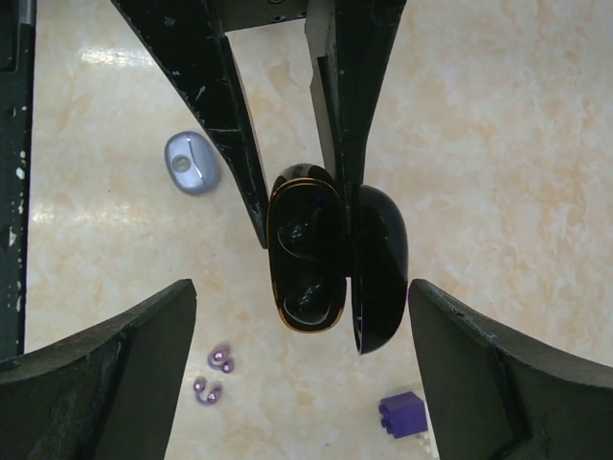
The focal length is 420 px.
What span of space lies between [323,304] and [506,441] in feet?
0.199

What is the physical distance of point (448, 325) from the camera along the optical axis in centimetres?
10.6

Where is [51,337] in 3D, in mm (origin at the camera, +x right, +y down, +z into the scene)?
(-249, 105, 404)

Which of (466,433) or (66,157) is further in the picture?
(66,157)

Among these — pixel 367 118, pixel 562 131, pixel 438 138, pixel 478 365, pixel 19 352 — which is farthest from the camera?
pixel 562 131

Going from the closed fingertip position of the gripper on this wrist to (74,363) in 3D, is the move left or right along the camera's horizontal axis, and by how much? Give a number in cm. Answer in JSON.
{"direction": "left", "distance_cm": 4.2}

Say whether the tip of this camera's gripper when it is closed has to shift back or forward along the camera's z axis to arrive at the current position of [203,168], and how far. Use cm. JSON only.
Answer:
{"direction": "forward", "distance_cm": 25.9}

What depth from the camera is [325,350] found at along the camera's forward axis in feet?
1.485

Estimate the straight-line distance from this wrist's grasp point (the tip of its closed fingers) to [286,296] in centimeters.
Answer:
2.5

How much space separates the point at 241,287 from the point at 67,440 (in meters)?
0.370

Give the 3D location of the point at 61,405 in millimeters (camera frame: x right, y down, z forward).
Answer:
(-40, 29, 68)

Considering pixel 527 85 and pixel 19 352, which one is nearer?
pixel 19 352

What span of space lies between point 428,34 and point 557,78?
0.593 ft

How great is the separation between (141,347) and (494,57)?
1.758 feet

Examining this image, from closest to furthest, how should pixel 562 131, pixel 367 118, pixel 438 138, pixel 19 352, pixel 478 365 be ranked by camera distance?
pixel 478 365
pixel 367 118
pixel 19 352
pixel 438 138
pixel 562 131

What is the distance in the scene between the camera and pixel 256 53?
1.462 feet

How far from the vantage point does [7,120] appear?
0.399 m

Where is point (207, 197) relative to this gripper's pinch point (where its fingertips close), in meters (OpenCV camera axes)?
(-0.102, -0.055, 0.284)

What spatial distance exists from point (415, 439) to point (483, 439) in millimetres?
440

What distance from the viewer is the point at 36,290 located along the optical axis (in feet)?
1.321

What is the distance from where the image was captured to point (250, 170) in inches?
4.80

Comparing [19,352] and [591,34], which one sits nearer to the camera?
[19,352]

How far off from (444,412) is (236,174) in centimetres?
8.8

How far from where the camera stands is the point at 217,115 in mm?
108

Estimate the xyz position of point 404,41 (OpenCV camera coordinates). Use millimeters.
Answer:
(114, -218, 477)

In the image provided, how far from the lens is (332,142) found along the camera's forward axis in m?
0.121

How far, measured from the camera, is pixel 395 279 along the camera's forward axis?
0.111 metres
